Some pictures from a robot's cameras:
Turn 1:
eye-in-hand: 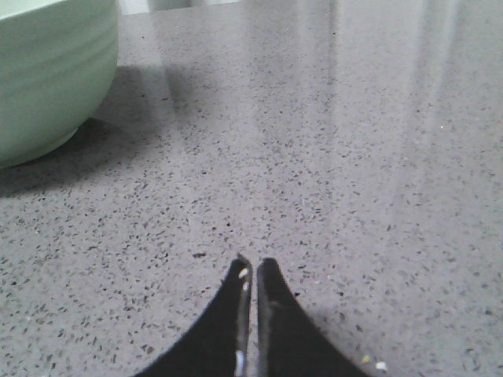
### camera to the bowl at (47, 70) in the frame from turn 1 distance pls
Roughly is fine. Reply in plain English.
The distance between the lens and the bowl at (47, 70) in the frame from turn 1 is 20 cm.

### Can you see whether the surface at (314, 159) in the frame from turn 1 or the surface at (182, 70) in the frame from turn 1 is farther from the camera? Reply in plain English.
Of the surface at (314, 159) in the frame from turn 1 and the surface at (182, 70) in the frame from turn 1, the more remote from the camera is the surface at (182, 70) in the frame from turn 1.

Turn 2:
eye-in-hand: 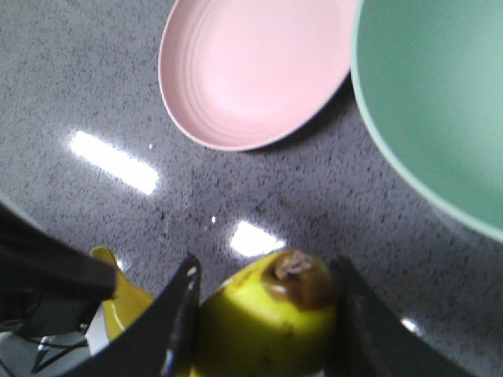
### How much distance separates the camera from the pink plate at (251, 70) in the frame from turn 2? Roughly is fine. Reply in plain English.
The z-distance from the camera to the pink plate at (251, 70) in the frame from turn 2 is 33 cm.

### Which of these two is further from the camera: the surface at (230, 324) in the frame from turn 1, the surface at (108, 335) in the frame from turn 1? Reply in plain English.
Of the two, the surface at (230, 324) in the frame from turn 1 and the surface at (108, 335) in the frame from turn 1, the farther is the surface at (108, 335) in the frame from turn 1.

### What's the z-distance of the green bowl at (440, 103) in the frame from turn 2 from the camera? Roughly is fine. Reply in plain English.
The camera is separated from the green bowl at (440, 103) in the frame from turn 2 by 22 cm.

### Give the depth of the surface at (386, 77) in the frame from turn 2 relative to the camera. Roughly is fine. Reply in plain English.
Measured from the camera, the surface at (386, 77) in the frame from turn 2 is 20 cm away.

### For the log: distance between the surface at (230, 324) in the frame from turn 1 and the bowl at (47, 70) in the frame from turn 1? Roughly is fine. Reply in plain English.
The distance of the surface at (230, 324) in the frame from turn 1 from the bowl at (47, 70) in the frame from turn 1 is about 18 cm.

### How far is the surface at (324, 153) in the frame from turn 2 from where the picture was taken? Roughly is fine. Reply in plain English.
The surface at (324, 153) in the frame from turn 2 lies at roughly 29 cm from the camera.

